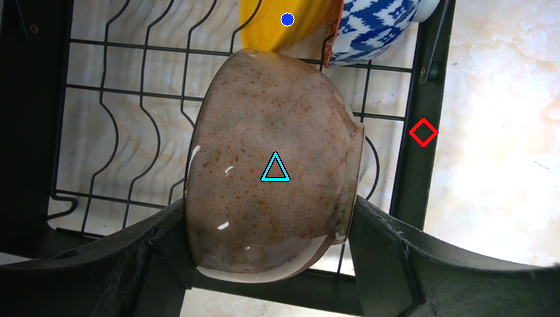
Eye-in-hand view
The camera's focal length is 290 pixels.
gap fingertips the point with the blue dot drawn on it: 9.0 cm
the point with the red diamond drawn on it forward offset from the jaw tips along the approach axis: 5.0 cm
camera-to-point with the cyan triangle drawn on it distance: 10.6 cm
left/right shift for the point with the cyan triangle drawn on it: 0.2 cm to the right
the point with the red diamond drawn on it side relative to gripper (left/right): right
